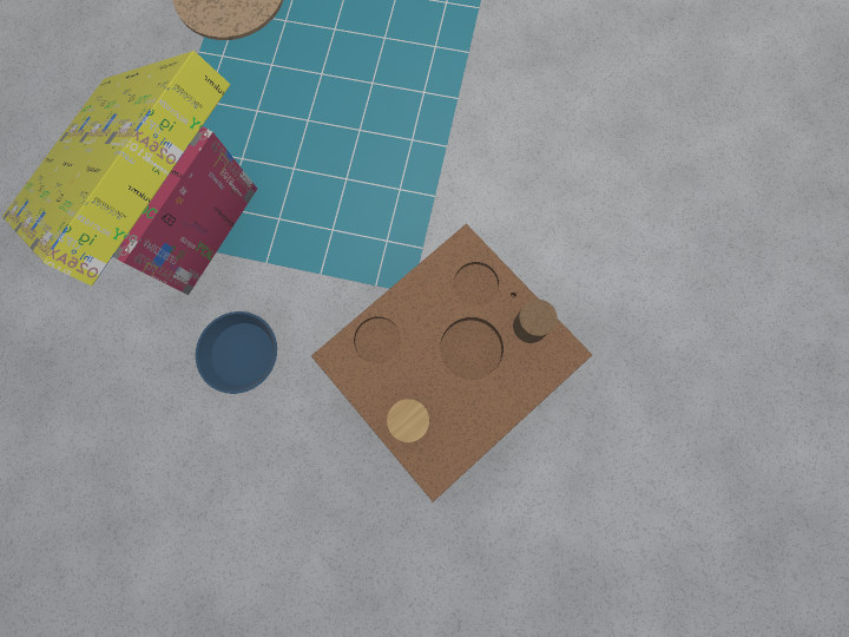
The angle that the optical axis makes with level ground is 78 degrees.
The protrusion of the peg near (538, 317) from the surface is 3 centimeters.
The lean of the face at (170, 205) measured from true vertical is 1 degree.
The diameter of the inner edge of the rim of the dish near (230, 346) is 6 centimeters.
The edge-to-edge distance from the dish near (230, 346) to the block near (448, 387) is 3 centimeters.
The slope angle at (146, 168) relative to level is 52 degrees.
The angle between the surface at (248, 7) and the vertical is 90 degrees.
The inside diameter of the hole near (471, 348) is 5 centimeters.
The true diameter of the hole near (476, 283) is 3 centimeters.
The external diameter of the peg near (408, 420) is 3 centimeters.
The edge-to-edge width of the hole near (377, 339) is 3 centimeters.
